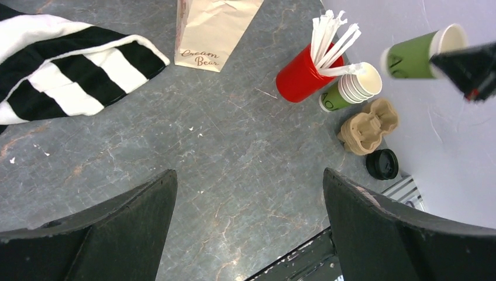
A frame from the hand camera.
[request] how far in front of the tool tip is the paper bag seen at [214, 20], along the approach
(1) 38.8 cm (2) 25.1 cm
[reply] (1)
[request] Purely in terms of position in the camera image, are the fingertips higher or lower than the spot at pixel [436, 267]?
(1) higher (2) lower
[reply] (1)
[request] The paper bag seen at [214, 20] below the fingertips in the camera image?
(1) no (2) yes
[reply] (1)
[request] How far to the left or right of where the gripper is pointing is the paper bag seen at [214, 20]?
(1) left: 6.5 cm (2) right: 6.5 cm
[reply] (1)
